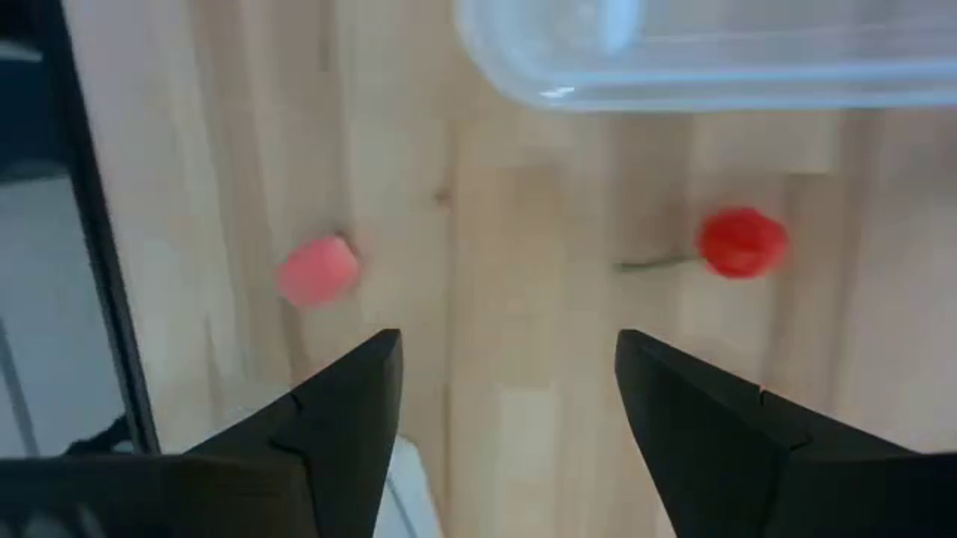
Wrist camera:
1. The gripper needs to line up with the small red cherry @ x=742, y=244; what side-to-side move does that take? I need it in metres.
0.081 metres to the right, more or less.
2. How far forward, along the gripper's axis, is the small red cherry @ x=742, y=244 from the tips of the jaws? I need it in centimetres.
6.4 centimetres or so.
